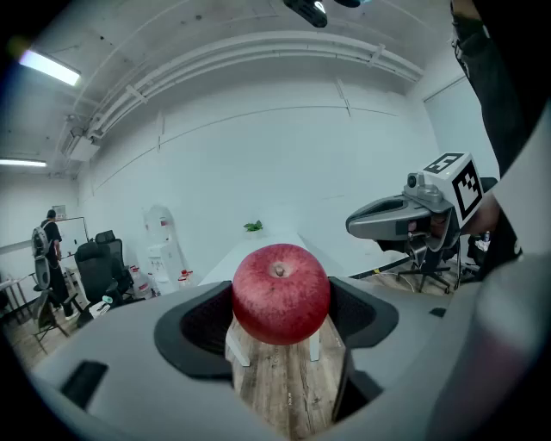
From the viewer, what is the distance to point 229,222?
1356mm

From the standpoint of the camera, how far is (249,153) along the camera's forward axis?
4.184 ft

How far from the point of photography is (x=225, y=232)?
1.369m

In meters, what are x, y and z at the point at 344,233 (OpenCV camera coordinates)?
(0.778, 0.166, 1.394)

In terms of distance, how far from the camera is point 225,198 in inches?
52.22

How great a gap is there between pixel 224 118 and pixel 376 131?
190.0 cm

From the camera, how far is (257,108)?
1.210 m

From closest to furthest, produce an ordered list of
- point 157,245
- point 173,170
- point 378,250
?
point 157,245 < point 173,170 < point 378,250

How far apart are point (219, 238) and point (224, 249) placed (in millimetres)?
137

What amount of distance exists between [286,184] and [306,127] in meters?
0.706

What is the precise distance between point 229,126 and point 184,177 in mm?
784

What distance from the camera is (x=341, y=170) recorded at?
130.8 centimetres

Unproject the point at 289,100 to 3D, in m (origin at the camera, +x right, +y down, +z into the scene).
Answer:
(0.145, -1.394, 1.199)

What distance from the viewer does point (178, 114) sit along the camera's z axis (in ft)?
3.847

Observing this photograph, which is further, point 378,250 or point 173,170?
point 378,250

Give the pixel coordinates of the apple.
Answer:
[281,293]

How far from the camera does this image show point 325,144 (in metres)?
1.272

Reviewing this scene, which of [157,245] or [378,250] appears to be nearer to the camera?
[157,245]
